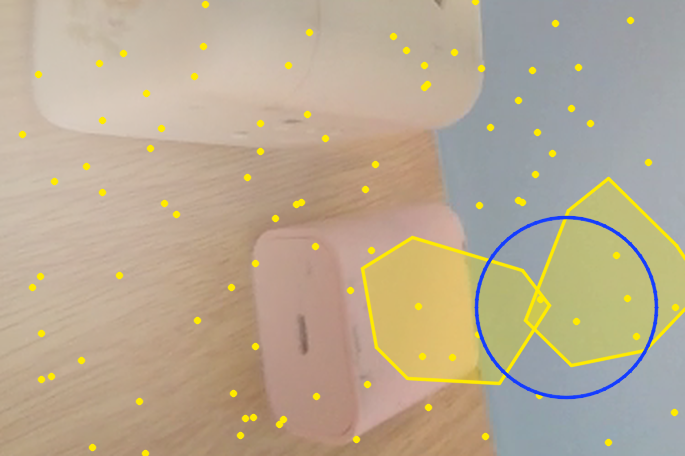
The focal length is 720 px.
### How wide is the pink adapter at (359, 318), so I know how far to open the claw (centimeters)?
4.7

